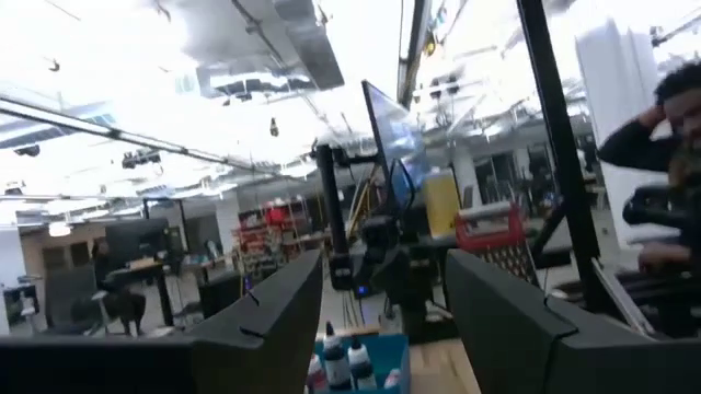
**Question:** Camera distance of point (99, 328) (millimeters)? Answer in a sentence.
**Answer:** The z-distance from the camera to point (99, 328) is 3510 mm.

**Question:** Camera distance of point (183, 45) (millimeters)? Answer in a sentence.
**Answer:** The z-distance from the camera to point (183, 45) is 3030 mm.

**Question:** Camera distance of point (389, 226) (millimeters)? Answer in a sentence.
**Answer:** The z-distance from the camera to point (389, 226) is 613 mm.

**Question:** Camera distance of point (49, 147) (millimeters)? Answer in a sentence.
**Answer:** The z-distance from the camera to point (49, 147) is 4063 mm.

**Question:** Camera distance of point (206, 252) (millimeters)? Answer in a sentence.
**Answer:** The z-distance from the camera to point (206, 252) is 4458 mm.

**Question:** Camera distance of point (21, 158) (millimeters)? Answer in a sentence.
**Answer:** The z-distance from the camera to point (21, 158) is 4047 mm.

